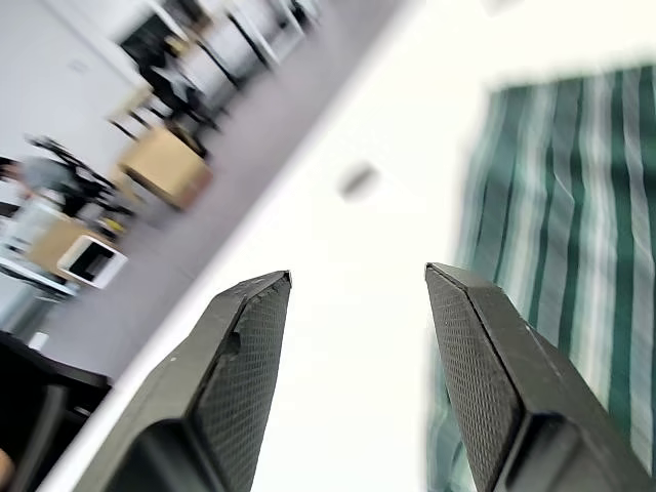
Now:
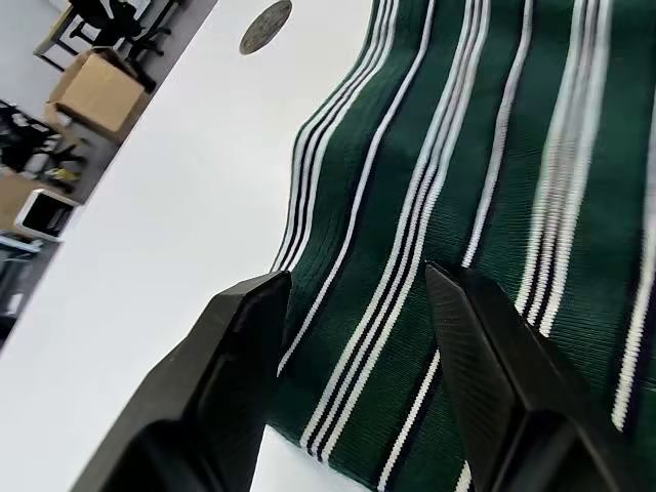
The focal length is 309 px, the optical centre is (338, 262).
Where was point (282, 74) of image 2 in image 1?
[365, 226]
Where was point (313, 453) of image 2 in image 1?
out of view
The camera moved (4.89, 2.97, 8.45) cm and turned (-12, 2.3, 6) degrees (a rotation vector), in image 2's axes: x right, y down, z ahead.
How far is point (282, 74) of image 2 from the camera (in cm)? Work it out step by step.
In image 1: (365, 226)
Lens distortion: small
Corrected for the turn = (365, 226) rotated by (12, -2.3, -6) degrees = (346, 156)
Disparity in y = 156 - 74 = 82 px
Pixels from centre = 156 - 262 = -106 px
Depth = (focal length * move down - pixels from centre * move ahead) / disparity = (309 * 2.97 - (-106) * 8.45) / 82 = (917.73 - (-895.7)) / 82 = 1813.43 / 82 = 22.1 cm
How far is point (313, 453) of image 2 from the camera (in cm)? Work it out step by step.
In image 1: out of view, so can't triangulate
Estimated depth: about 9.4 cm
